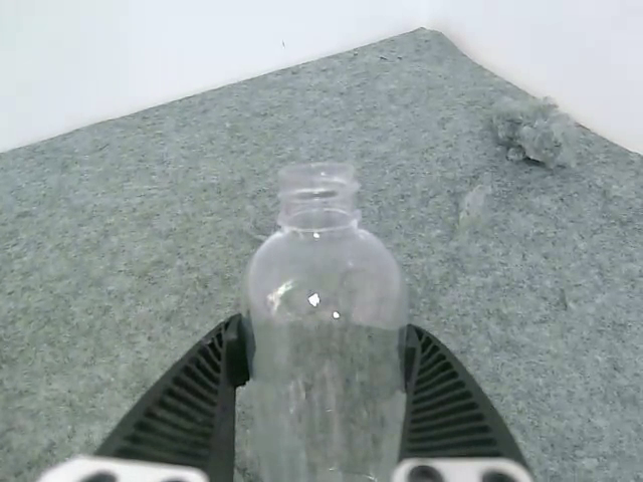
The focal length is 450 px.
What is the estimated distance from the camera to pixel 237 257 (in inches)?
12.09

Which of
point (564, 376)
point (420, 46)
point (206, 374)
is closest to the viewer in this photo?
point (206, 374)

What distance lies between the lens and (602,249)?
0.297m

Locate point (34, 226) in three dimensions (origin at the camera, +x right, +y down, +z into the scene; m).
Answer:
(-0.217, -0.012, 0.334)

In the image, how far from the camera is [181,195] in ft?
1.135

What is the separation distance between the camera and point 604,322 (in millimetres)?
265

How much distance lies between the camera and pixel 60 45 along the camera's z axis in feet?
1.186

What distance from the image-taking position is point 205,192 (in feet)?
1.139

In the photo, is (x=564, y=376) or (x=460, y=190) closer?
(x=564, y=376)

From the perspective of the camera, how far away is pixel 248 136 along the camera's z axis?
1.260 feet

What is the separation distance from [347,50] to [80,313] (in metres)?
0.352

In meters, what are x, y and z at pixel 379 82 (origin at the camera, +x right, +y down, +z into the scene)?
(0.045, -0.148, 0.422)

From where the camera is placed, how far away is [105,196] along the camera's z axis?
348 millimetres

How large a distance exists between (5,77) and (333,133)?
10.42 inches

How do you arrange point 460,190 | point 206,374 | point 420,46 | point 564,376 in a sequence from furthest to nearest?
point 420,46 > point 460,190 > point 564,376 > point 206,374

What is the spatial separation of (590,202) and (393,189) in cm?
13.8

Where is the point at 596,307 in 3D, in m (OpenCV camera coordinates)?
(0.158, 0.039, 0.271)

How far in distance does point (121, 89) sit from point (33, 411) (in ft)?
0.894

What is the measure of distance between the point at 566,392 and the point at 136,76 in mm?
403

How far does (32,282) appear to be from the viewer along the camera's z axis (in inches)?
11.96

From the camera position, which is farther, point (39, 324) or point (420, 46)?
point (420, 46)

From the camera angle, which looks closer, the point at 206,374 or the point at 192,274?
the point at 206,374

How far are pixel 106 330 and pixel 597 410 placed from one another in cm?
28.2
